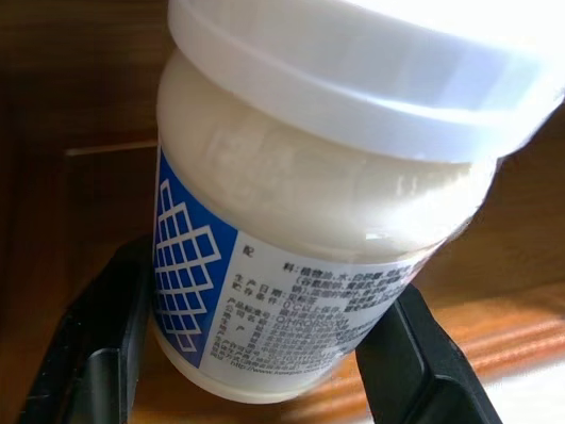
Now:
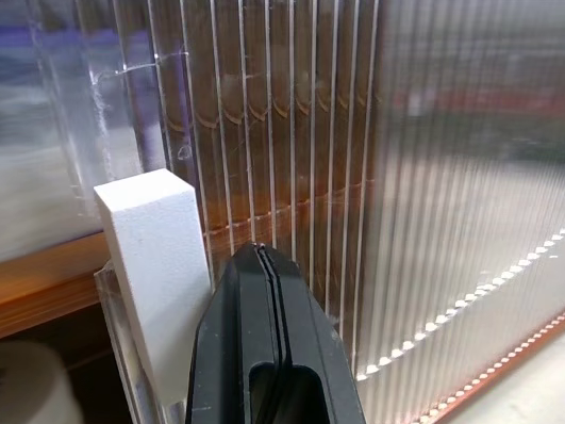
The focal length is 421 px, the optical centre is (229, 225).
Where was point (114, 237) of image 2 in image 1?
moved
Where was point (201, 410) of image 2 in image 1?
on the gripper
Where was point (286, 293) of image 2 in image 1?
on the gripper
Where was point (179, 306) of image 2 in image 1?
out of view
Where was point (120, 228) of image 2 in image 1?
moved
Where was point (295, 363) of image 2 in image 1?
on the gripper
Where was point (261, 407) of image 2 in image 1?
on the gripper
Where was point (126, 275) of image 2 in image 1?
moved
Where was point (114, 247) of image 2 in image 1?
moved
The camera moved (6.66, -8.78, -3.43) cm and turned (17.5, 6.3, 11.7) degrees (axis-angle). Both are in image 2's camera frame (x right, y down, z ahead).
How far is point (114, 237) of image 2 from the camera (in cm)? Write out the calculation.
Match in image 1: it moved, so can't triangulate
Depth by eye: about 8.3 cm
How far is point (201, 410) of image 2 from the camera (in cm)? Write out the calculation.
Match in image 1: it moves with the camera, so can't triangulate
Depth by eye: about 6.5 cm
